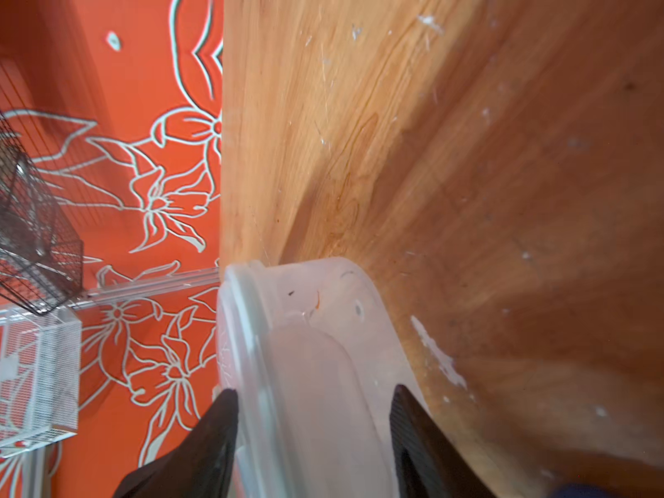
(1) Can you tell me whether the surface at (x=309, y=128) or the surface at (x=48, y=377) is closer to the camera? Reply in plain English.
Solution: Weighing the surface at (x=309, y=128) against the surface at (x=48, y=377) for camera distance, the nearer is the surface at (x=309, y=128).
(2) How much distance separates the camera from the surface at (x=433, y=406), in cm? Reply in plain English.
Solution: In camera coordinates, the surface at (x=433, y=406) has a depth of 11.2 cm.
(3) Based on this photo, what's the distance between the surface at (x=337, y=217) and the surface at (x=309, y=128), in cm? Reply in plain English.
Solution: The distance of the surface at (x=337, y=217) from the surface at (x=309, y=128) is about 5.9 cm.
(4) Depth check: which is nearer the camera, the surface at (x=337, y=217) or the surface at (x=231, y=279)? Reply in plain English.
Solution: Of the surface at (x=337, y=217) and the surface at (x=231, y=279), the one in front from the camera's view is the surface at (x=231, y=279).
(5) what is distance between the surface at (x=48, y=377) and the surface at (x=231, y=279)
(in cm) Reply in plain English.
Solution: The surface at (x=48, y=377) and the surface at (x=231, y=279) sit about 76.2 cm from each other.
